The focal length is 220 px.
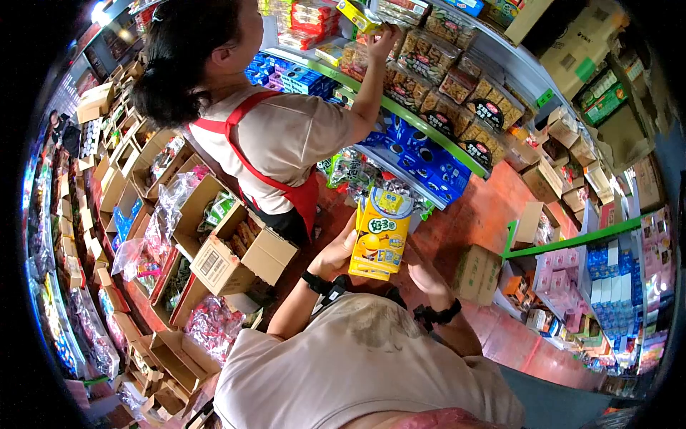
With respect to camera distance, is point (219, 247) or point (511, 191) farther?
point (511, 191)

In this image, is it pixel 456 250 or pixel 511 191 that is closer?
pixel 456 250

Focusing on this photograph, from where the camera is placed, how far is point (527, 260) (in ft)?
4.86

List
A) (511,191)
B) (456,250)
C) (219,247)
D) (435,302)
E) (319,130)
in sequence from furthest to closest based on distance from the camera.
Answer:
(511,191)
(456,250)
(219,247)
(435,302)
(319,130)

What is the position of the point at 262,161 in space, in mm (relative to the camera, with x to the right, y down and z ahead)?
(-196, -116, 396)

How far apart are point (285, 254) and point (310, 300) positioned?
1.311ft

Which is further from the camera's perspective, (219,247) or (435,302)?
(219,247)

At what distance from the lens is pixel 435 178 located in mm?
1043

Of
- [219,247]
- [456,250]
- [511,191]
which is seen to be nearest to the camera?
[219,247]

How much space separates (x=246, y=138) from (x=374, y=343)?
418 millimetres

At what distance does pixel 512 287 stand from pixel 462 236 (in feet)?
2.13

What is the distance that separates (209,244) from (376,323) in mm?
756

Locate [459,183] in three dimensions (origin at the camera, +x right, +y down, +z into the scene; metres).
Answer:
(0.514, -0.190, 1.057)

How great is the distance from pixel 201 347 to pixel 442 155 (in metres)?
1.72

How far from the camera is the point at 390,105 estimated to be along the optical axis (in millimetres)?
795

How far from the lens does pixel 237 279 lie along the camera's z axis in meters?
0.83

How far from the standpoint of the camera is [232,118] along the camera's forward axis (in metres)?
0.32

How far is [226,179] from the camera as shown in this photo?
1.13m

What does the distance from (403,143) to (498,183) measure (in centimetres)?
156.3

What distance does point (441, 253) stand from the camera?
5.250 feet

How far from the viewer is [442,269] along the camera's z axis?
1.52m

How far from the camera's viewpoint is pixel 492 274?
1.54 meters

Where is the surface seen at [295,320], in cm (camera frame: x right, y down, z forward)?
(-14.4, 22.1, 43.2)
